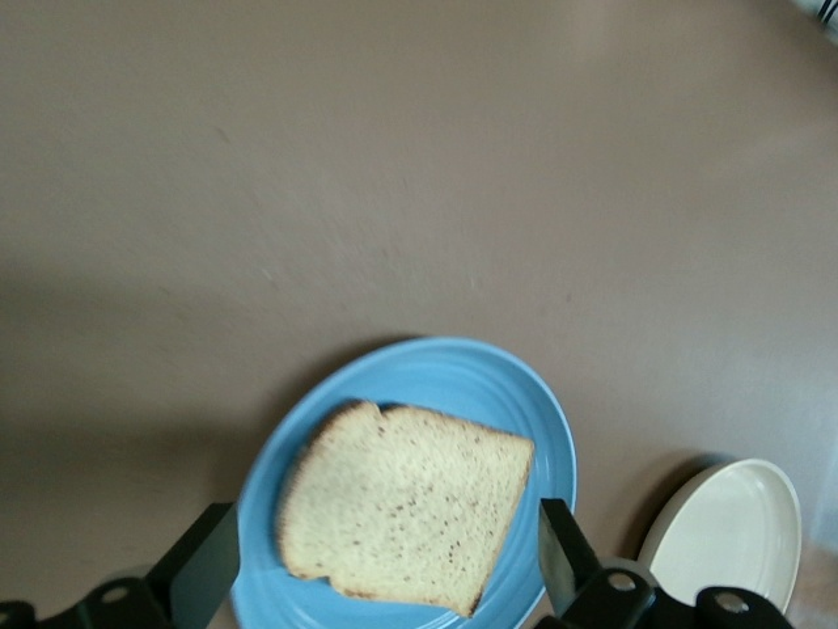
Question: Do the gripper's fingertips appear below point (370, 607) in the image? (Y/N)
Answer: N.

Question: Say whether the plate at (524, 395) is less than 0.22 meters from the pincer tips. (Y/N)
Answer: Y.

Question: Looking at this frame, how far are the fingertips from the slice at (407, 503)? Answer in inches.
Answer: About 4.5 inches.

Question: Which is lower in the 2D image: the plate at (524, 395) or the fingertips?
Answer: The fingertips.

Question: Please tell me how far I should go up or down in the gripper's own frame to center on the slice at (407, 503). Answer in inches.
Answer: Down by 1.8 inches.

